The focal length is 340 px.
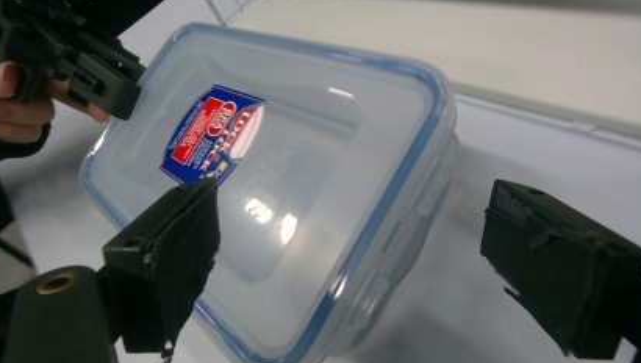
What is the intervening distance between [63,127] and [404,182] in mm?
425

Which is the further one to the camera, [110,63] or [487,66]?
[110,63]

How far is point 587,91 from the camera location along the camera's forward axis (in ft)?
0.589

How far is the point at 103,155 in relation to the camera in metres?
0.206

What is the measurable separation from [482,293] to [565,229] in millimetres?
99

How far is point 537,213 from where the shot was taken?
76mm

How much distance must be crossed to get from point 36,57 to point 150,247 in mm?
207

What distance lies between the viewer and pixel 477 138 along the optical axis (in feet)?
0.664

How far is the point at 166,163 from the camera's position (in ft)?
0.595

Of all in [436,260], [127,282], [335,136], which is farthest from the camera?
[436,260]

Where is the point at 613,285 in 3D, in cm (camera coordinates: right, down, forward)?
(5.4, 1.9, 6.3)

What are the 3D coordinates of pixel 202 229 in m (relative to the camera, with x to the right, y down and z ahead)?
(-0.028, 0.011, 0.081)

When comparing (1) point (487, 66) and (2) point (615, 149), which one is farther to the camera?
(1) point (487, 66)

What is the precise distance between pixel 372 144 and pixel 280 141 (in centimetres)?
4.4

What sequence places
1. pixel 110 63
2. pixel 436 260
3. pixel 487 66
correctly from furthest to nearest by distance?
pixel 110 63 → pixel 487 66 → pixel 436 260

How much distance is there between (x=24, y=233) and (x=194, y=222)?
1.053 feet

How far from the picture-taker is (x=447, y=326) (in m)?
0.153

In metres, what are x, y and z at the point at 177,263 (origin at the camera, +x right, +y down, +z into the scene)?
(-0.030, 0.017, 0.070)

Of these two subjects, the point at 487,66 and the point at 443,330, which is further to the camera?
the point at 487,66

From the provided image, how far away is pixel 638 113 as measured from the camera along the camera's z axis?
6.46 inches

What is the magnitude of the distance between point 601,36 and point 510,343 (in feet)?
0.591

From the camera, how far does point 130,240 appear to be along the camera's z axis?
6.3 centimetres

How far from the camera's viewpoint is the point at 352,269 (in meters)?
0.113
